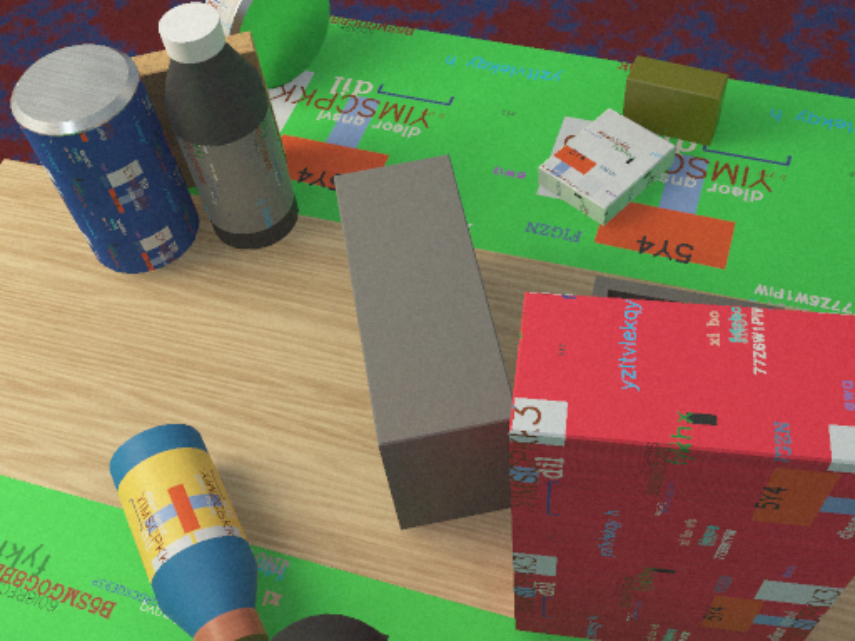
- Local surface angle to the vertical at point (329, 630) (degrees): 50
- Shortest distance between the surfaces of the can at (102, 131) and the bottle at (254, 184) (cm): 0.7
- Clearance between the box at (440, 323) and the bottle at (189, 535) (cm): 6.7
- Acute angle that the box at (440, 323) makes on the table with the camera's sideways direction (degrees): 80
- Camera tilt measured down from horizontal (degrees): 55
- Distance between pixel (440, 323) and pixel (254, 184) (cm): 16.7
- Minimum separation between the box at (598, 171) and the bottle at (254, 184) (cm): 14.7
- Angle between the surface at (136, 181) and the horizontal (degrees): 90
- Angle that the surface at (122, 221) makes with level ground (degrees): 90
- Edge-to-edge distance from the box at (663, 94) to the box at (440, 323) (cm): 14.6
